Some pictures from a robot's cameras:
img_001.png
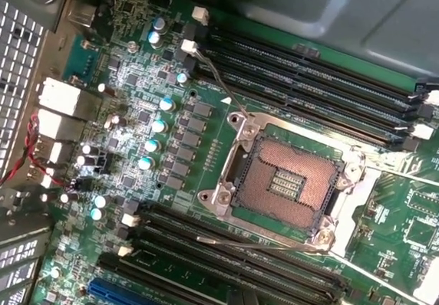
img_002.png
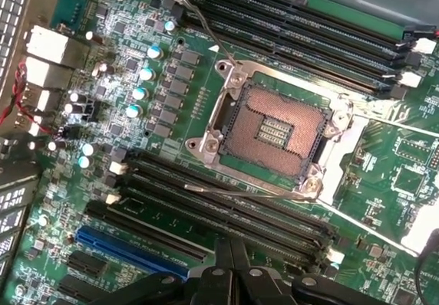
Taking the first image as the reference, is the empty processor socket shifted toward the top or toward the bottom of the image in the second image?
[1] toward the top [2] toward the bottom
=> [1] toward the top
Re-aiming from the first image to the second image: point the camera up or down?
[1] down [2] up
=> [1] down
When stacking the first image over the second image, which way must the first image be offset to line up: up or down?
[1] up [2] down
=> [1] up
